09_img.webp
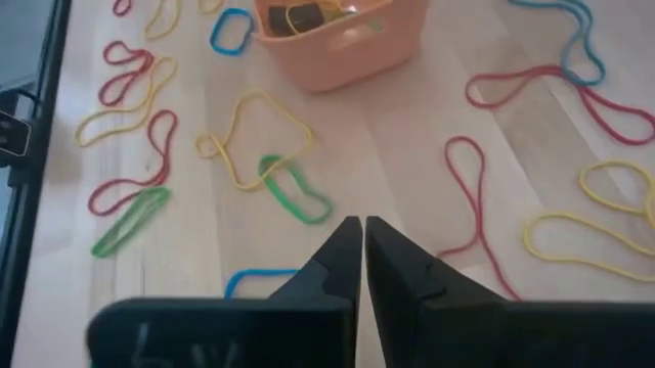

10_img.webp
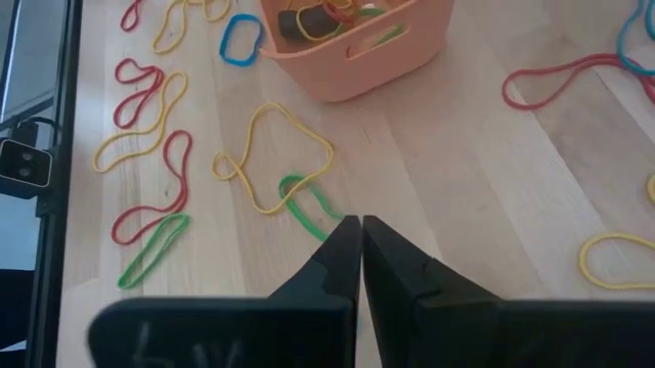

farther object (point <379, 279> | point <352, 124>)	point <352, 124>
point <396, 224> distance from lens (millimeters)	230
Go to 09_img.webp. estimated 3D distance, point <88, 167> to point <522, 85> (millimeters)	401
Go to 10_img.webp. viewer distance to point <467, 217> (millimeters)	218
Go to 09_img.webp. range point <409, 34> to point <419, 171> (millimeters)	106
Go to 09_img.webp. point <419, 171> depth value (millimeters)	252
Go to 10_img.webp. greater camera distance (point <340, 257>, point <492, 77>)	point <492, 77>
